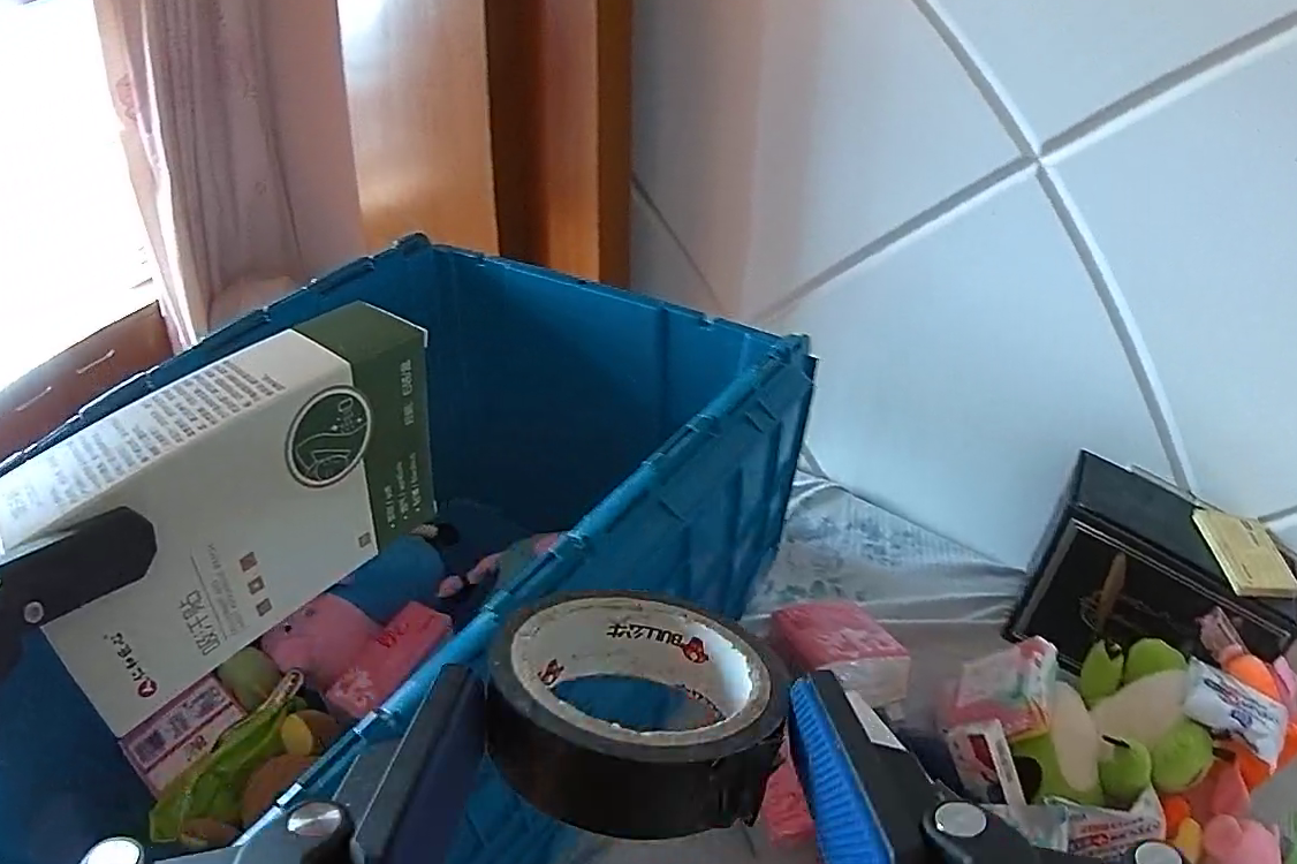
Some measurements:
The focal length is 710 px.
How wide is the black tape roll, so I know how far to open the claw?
~4.8 centimeters
